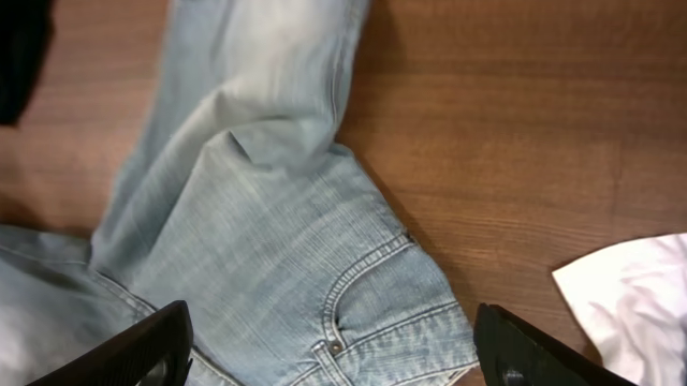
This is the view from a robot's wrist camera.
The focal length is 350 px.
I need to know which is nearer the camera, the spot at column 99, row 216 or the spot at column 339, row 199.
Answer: the spot at column 339, row 199
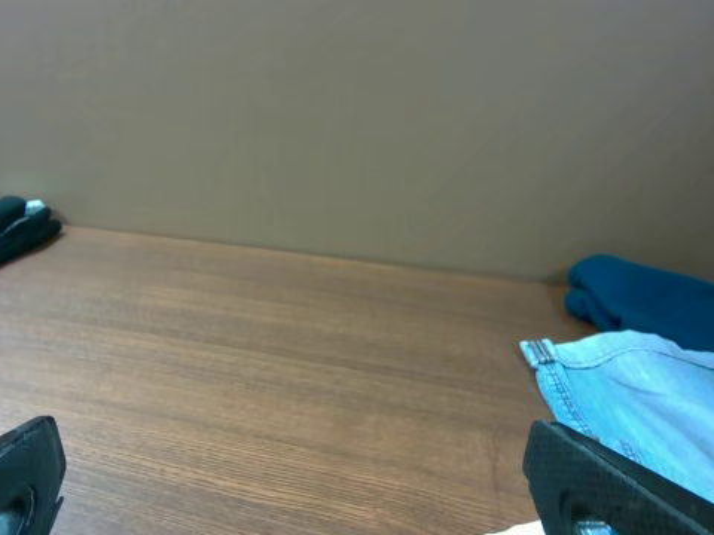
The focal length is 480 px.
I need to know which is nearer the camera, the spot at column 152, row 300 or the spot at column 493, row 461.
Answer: the spot at column 493, row 461
